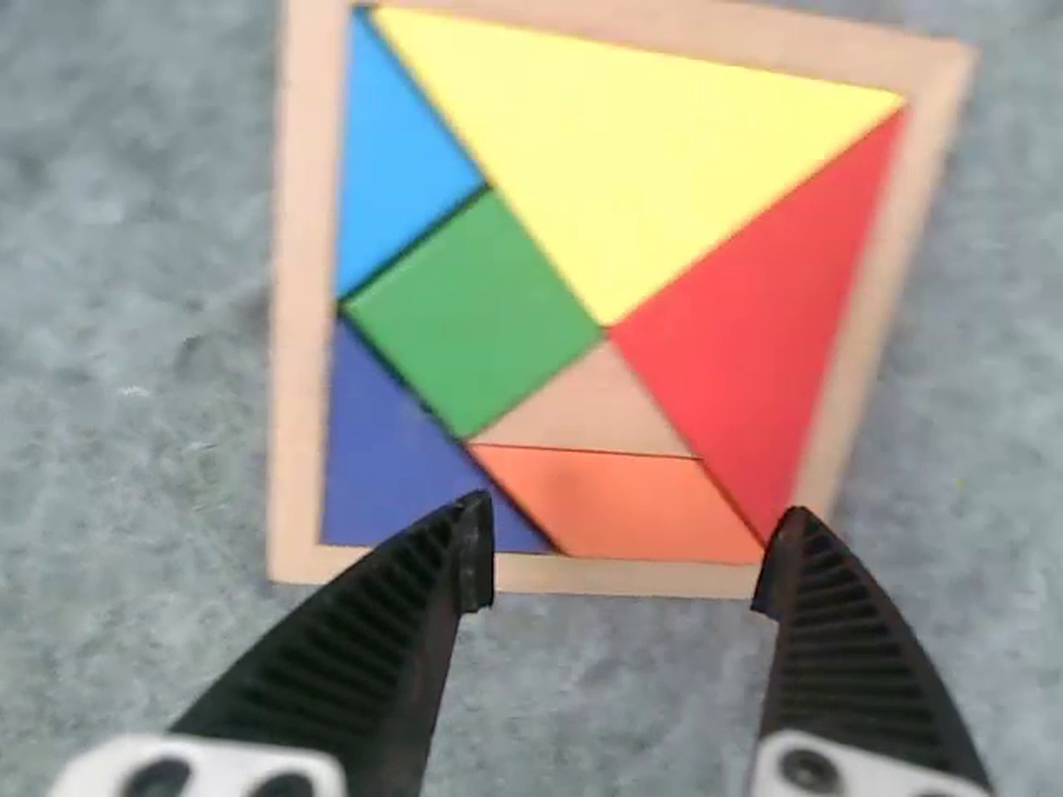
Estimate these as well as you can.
Which way along the image's horizontal axis does the light blue triangle @ <407, 173> need to go to meet the yellow triangle @ <628, 156>? Reply with left or right.

right

The green square doesn't move. Which way, right or left, does the red triangle @ <728, 347> need to travel in the image to reach it?

left

Which way in the image, up or down, should the robot move the red triangle @ <728, 347> to put it at the yellow triangle @ <628, 156>?

up

If the small tan triangle @ <595, 407> stays put, which way does the light blue triangle @ <407, 173> go to reach it, right or left?

right

To place the small tan triangle @ <595, 407> at the light blue triangle @ <407, 173>, would a person move it down or up in the picture?

up

Is the green square too wide relative to a 3 inches gripper opening? Answer yes or no.

No

The yellow triangle @ <628, 156> won't move. To reach it, does the green square go up or down in the image?

up

